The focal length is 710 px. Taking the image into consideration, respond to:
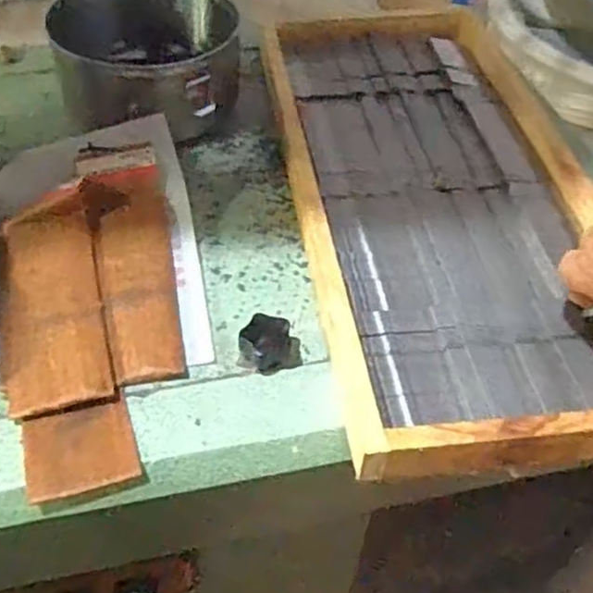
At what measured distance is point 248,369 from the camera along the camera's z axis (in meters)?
0.412

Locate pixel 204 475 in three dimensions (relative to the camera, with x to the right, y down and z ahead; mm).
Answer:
(-48, 94, 375)

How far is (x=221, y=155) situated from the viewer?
54.5 cm

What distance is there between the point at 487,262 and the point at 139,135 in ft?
0.815

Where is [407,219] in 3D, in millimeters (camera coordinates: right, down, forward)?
(75, -53, 490)

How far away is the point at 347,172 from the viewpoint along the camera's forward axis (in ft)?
1.681

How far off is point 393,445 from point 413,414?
3.5 cm

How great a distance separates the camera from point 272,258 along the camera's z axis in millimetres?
472

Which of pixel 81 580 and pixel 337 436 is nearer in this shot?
pixel 337 436

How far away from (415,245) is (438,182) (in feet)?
0.227

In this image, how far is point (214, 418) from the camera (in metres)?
0.389

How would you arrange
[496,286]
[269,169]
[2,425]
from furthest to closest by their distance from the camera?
[269,169]
[496,286]
[2,425]

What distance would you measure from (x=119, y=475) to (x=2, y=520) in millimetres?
62

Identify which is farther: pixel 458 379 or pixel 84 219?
pixel 84 219

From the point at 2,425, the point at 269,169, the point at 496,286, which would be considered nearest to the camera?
the point at 2,425

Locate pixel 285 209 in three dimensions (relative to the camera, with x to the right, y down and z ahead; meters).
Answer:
(-0.008, -0.062, 0.505)

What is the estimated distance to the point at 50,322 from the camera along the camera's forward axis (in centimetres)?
40.7

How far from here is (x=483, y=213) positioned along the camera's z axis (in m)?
0.496

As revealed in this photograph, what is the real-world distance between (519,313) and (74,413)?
0.262 meters

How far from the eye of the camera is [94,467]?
362mm

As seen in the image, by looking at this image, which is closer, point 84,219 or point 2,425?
point 2,425

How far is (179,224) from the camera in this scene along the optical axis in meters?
0.471

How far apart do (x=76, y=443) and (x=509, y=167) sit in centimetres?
35.9
